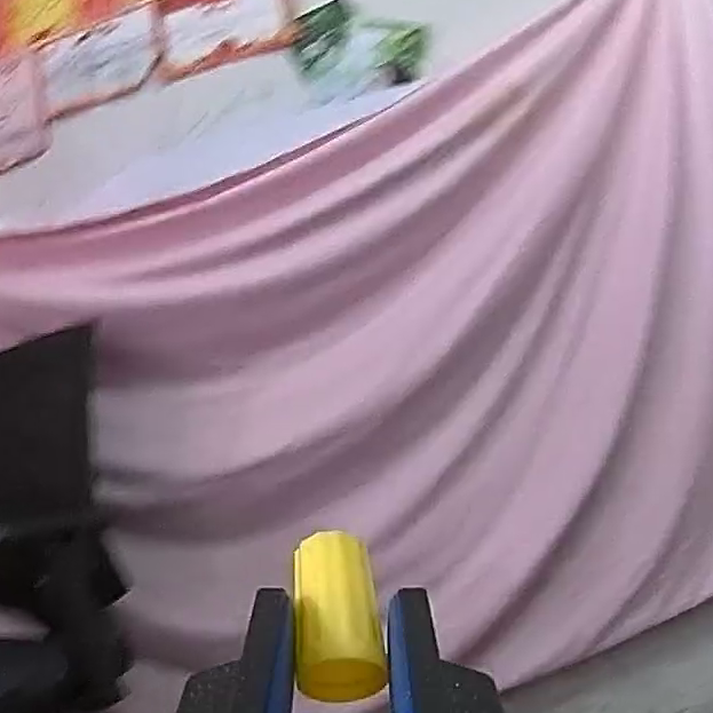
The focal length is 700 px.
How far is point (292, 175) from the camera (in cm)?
111.1
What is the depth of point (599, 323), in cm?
106.0
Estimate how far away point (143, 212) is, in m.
1.139
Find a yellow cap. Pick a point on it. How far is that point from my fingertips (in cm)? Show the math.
Where the fingertips would meet: pixel (341, 632), depth ≈ 12.9 cm
Yellow cap: pixel (338, 611), depth ≈ 11.7 cm
Ahead = object depth − fingertip depth = 11.7 − 12.9 = -1.2 cm
Right of the fingertips ≈ -0.1 cm
Down from the fingertips ≈ -0.7 cm
Straight-line distance = √(ahead² + right² + down²) = √((-1.2)² + (-0.1)² + (-0.7)²) = 1.4 cm
